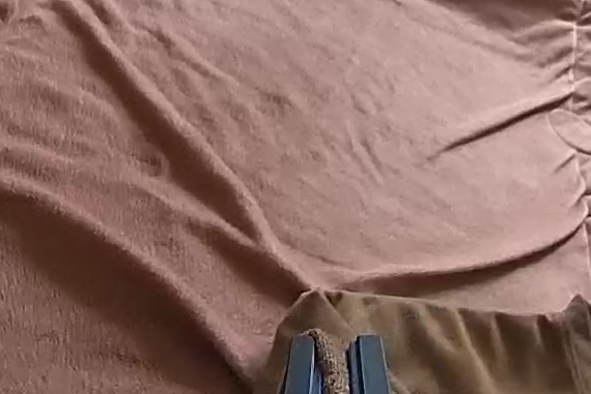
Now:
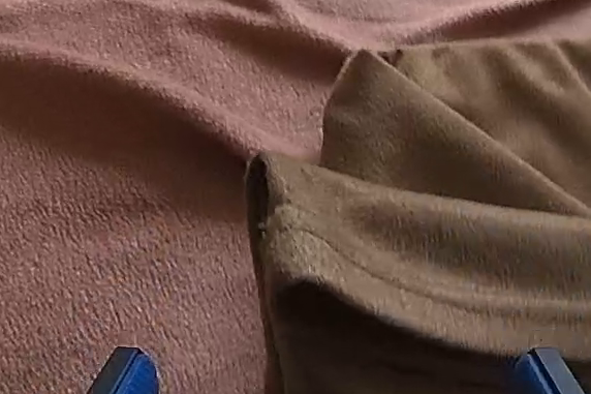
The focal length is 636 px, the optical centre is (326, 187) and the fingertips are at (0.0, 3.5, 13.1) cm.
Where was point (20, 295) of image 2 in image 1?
out of view
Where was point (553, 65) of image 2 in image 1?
[450, 326]
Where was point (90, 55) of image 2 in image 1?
[111, 228]
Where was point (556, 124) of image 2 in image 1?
[442, 372]
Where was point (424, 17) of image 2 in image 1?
[363, 267]
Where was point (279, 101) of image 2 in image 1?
[243, 307]
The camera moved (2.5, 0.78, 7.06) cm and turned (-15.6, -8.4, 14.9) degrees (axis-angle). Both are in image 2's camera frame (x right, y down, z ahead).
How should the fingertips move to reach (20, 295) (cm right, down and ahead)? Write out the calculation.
Same point in image 1: out of view, so can't triangulate
Estimated depth ≈ 16.5 cm
Right of the camera ≈ -8.7 cm
Down from the camera ≈ 3.1 cm
From the fingertips = (right, down, depth) - fingertips = (-8.7, 3.1, 16.5) - (0.0, 3.5, 13.1) = (-8.7, -0.4, 3.4) cm
Would the fingertips close on that exact spot? no
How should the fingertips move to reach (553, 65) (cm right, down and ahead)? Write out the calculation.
Same point in image 1: (450, 326)
Lens distortion: too large to triangulate
Estimated depth ≈ 22.1 cm
Right of the camera ≈ 8.4 cm
Down from the camera ≈ -4.5 cm
From the fingertips = (right, down, depth) - fingertips = (8.4, -4.5, 22.1) - (0.0, 3.5, 13.1) = (8.4, -8.0, 9.0) cm
Would the fingertips close on that exact spot? no
